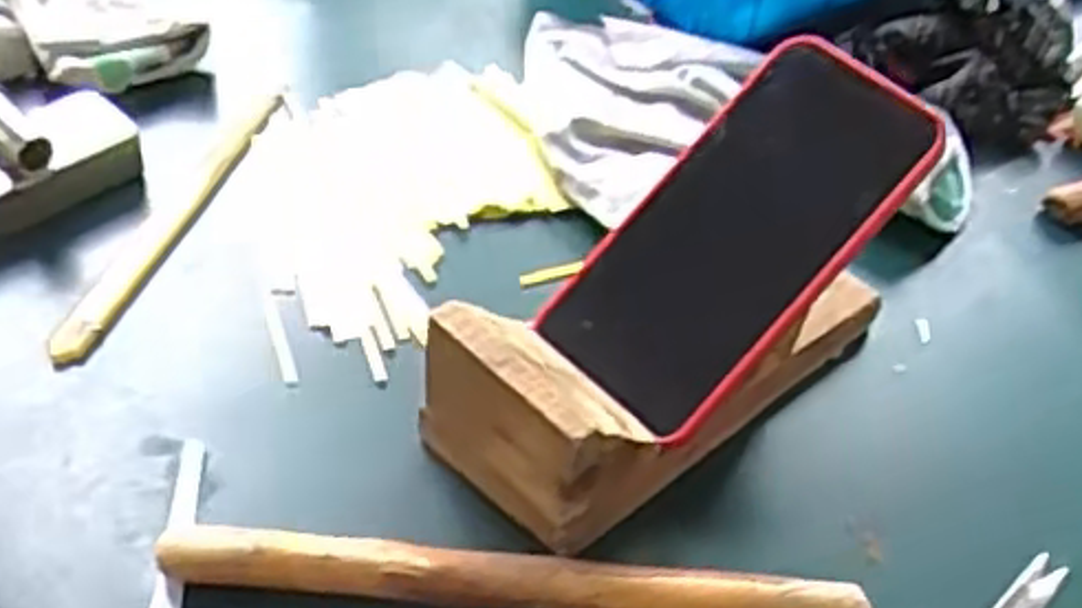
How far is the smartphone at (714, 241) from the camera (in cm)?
50.2
